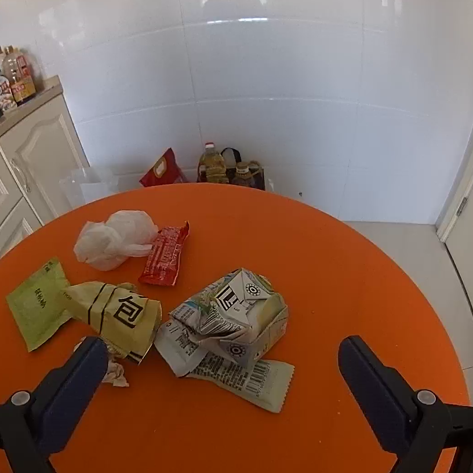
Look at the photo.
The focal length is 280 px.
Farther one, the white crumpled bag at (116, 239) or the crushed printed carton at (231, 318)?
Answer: the white crumpled bag
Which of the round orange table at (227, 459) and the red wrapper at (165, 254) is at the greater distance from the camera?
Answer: the red wrapper
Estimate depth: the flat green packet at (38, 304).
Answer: 22.4 cm
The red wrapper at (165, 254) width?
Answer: 2.8 cm
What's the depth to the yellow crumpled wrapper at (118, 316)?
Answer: 17.9 cm
